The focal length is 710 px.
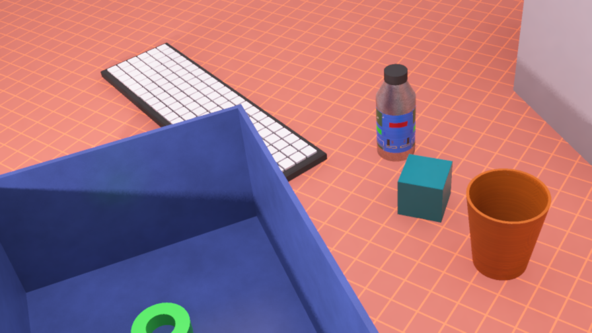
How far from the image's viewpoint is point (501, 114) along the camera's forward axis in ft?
3.353

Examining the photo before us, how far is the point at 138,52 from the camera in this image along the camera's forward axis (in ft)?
4.121

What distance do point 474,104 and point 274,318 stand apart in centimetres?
46.9

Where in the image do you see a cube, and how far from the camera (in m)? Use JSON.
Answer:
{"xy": [424, 187], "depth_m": 0.841}

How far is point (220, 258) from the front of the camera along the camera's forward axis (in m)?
0.851

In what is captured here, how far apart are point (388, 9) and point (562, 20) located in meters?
0.440

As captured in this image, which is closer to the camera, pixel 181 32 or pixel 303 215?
pixel 303 215

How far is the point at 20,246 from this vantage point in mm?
796

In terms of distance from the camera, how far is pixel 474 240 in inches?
30.51

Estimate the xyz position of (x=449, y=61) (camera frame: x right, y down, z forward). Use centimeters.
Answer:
(24.6, -16.7, 114.1)

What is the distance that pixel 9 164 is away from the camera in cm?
103.8

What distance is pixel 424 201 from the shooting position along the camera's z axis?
85.5cm

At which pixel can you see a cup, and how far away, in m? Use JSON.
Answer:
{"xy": [505, 202], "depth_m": 0.801}

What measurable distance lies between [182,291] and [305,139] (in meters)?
0.294

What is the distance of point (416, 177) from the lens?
0.853 m

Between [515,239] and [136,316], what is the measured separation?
419mm

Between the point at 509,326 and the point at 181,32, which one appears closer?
the point at 509,326

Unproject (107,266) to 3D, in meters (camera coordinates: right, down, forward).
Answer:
(-0.227, 0.120, 0.858)

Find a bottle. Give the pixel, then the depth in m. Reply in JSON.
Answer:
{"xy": [396, 115], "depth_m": 0.914}

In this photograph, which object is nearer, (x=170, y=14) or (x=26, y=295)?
(x=26, y=295)
